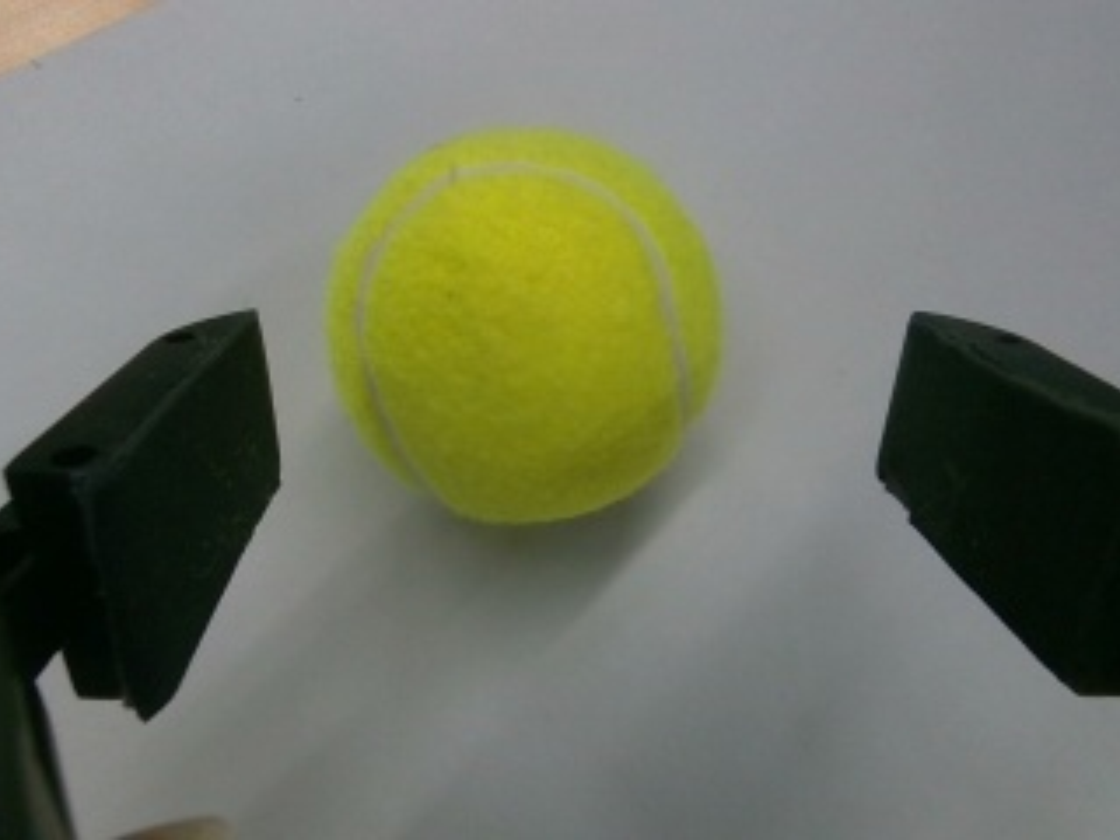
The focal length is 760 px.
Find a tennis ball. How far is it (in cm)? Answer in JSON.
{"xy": [523, 323], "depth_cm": 10.2}
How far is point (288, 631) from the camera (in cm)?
14.2
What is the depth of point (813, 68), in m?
0.212
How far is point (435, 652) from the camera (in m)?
0.142
